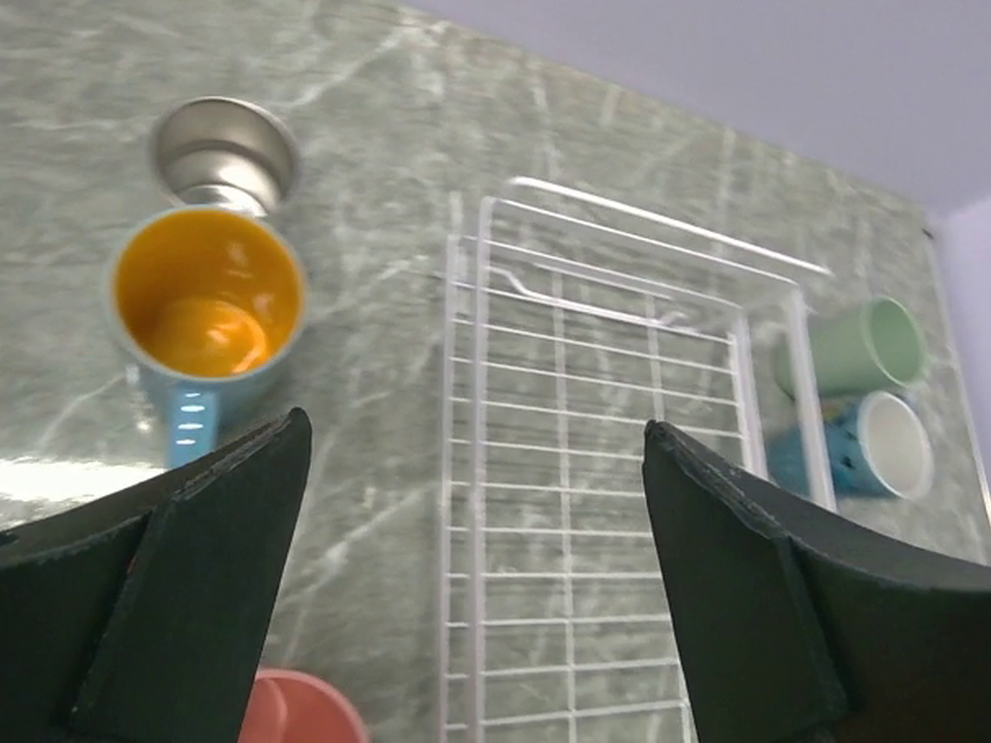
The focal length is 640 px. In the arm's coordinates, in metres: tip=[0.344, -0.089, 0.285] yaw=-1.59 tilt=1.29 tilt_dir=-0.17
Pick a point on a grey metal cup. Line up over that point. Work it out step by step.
Grey metal cup: at (226, 154)
Where the gripper would land: (283, 532)
Offset right in the image ≈ -0.070 m
Offset up in the image ≈ 0.202 m
Image right, in the arm's axes = (cos(yaw), sin(yaw)) = (cos(-1.59), sin(-1.59)) = (-0.019, -1.000)
Image up, in the arm's axes = (-sin(yaw), cos(yaw)) = (1.000, -0.019)
Move = offset right × image right + offset up × image up = -0.070 × (-0.019, -1.000) + 0.202 × (1.000, -0.019) = (0.203, 0.066) m
Goal = tip + move = (0.344, -0.089) + (0.203, 0.066) = (0.547, -0.023) m
Length of the move = √(0.203² + 0.066²) = 0.213 m
Already lined up (within 0.02 m)? 0.213 ≥ 0.02, so no
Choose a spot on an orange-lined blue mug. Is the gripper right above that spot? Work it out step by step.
Orange-lined blue mug: at (206, 284)
Where the gripper would land: (283, 532)
Offset right in the image ≈ -0.066 m
Offset up in the image ≈ 0.126 m
Image right, in the arm's axes = (cos(yaw), sin(yaw)) = (cos(-1.59), sin(-1.59)) = (-0.019, -1.000)
Image up, in the arm's axes = (-sin(yaw), cos(yaw)) = (1.000, -0.019)
Move = offset right × image right + offset up × image up = -0.066 × (-0.019, -1.000) + 0.126 × (1.000, -0.019) = (0.127, 0.064) m
Goal = tip + move = (0.344, -0.089) + (0.127, 0.064) = (0.471, -0.025) m
Length of the move = √(0.127² + 0.064²) = 0.142 m
Lined up (within 0.02 m)? 0.142 ≥ 0.02, so no
